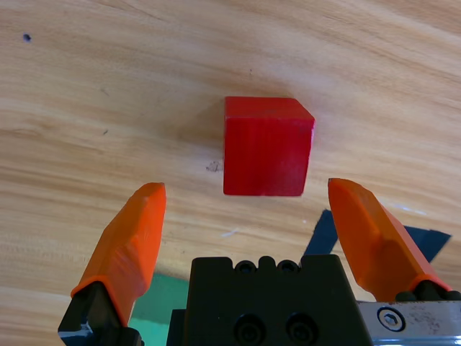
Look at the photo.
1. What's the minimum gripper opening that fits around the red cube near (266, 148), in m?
0.039 meters.
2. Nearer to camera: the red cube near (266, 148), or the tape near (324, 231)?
The red cube.
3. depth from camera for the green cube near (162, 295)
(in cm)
20.7 centimeters.
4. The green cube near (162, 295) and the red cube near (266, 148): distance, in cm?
14.4 centimeters.
